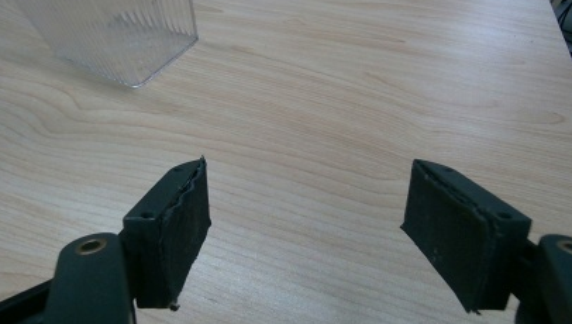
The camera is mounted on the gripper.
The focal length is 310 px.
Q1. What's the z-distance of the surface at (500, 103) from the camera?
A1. around 22.5 cm

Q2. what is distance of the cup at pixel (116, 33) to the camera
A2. around 19.3 cm

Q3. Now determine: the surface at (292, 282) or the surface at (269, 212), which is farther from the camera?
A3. the surface at (269, 212)

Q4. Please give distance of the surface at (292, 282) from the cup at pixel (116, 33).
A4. around 18.6 cm

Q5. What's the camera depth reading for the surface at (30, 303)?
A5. around 5.9 cm

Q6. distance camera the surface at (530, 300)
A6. around 6.4 cm

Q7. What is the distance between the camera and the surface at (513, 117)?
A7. around 21.6 cm

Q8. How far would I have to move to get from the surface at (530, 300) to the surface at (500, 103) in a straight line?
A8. around 20.6 cm

